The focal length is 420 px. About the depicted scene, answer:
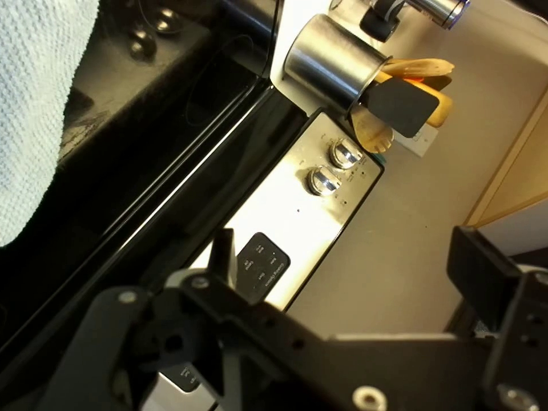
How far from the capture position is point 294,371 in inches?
3.00

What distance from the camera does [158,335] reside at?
111mm

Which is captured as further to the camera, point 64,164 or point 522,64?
point 522,64

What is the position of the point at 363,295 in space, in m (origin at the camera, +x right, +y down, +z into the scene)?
(0.159, 0.161, 0.749)

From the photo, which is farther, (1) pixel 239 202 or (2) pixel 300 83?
(2) pixel 300 83

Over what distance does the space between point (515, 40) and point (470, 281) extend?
0.927m

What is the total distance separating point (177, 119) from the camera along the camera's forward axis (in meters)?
0.733

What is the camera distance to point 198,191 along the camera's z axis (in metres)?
0.682

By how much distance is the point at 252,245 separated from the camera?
0.631 meters

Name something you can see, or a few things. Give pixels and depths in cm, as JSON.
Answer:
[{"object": "control panel", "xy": [294, 211], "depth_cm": 65.6}]

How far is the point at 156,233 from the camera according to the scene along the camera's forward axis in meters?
0.648

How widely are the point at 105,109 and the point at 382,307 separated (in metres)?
0.567

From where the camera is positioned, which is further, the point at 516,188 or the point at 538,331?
the point at 516,188

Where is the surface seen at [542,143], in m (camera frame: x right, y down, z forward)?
(0.456, -0.105, 0.719)

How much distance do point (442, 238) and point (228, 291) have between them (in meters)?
0.746

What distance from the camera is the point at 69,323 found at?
59.0 cm

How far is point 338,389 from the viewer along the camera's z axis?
2.77 inches
